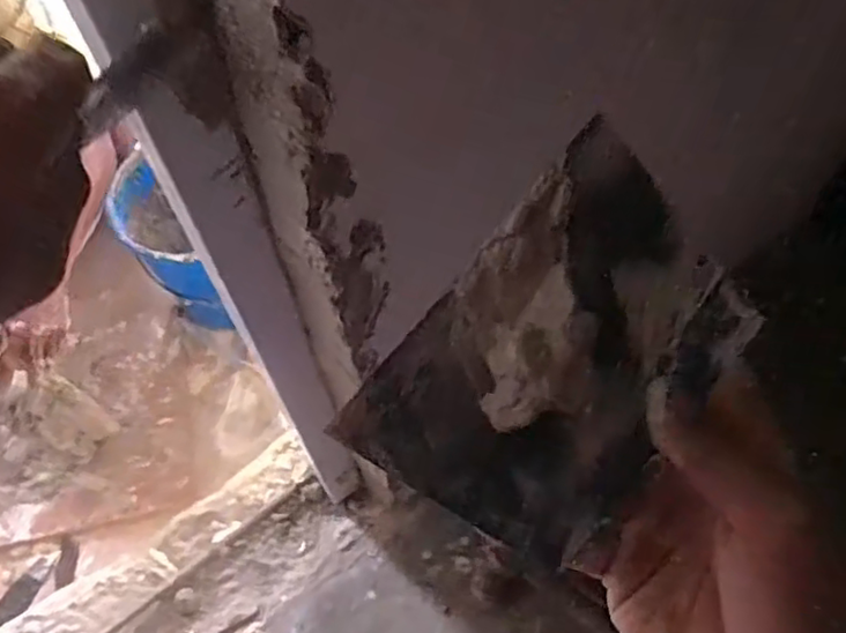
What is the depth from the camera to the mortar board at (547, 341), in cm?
25.0
